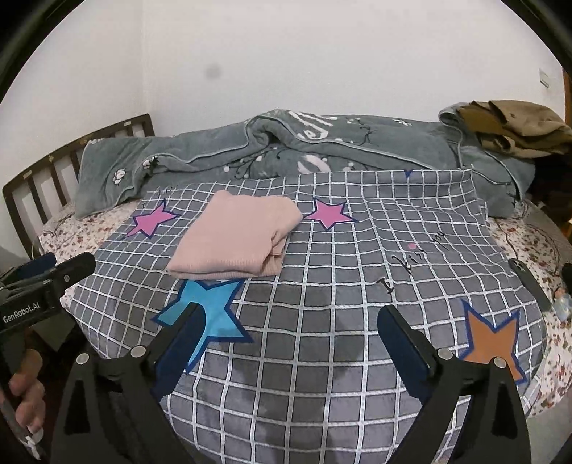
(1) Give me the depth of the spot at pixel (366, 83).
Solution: approximately 74.7 centimetres
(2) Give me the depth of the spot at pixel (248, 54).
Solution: approximately 78.7 centimetres
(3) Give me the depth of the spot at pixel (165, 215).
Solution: approximately 54.6 centimetres
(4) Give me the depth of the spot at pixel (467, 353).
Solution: approximately 18.1 centimetres
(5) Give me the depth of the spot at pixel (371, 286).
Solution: approximately 29.3 centimetres
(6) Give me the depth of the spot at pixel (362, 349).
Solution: approximately 22.9 centimetres
